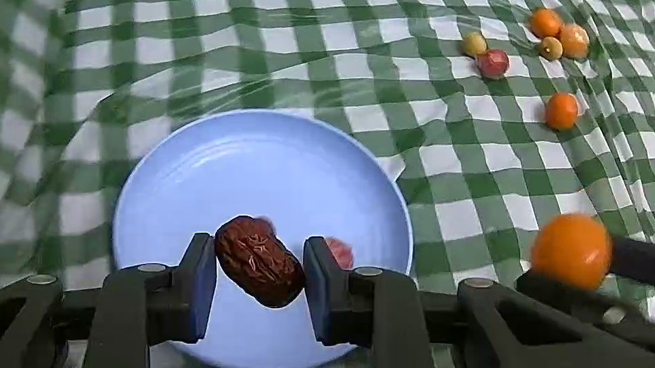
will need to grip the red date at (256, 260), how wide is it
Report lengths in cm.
1.9

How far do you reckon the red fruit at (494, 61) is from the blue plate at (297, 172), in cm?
23.7

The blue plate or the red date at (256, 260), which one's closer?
red date

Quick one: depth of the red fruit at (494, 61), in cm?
45.9

